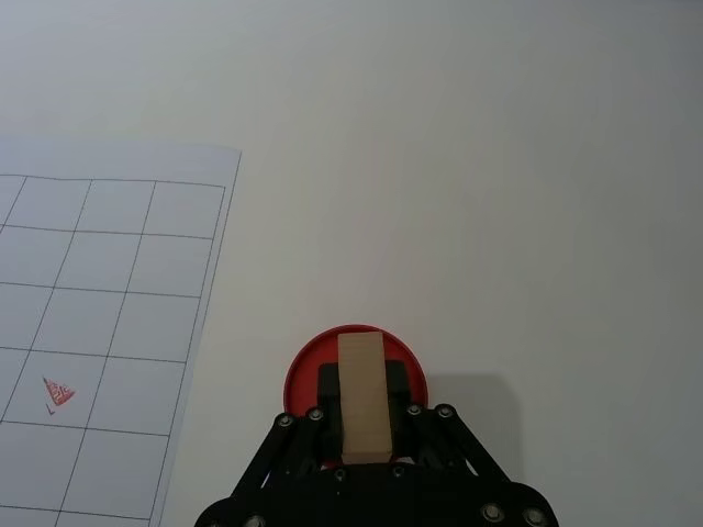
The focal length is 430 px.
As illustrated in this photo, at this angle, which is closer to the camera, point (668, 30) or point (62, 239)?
point (62, 239)

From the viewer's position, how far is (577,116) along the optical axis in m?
0.27

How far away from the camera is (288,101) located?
0.28m

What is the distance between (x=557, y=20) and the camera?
0.29 meters

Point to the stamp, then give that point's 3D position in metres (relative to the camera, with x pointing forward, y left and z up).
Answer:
(363, 399), at (0.163, -0.006, -0.051)

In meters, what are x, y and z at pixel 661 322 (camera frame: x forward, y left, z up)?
(0.225, -0.165, -0.031)

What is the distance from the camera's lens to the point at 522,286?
23.3 cm

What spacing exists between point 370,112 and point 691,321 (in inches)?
8.38

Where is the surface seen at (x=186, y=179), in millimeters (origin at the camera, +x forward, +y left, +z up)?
(256, 96, 50)

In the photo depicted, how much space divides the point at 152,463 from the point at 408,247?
0.17 meters

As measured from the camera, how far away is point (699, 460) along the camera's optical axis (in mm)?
200

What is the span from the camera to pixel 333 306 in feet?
0.75

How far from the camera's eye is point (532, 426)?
0.674 ft

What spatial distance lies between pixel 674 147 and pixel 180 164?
0.30 m

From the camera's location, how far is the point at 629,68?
278mm

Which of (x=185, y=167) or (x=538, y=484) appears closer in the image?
(x=538, y=484)

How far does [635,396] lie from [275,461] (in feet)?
0.59

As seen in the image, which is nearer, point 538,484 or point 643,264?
point 538,484
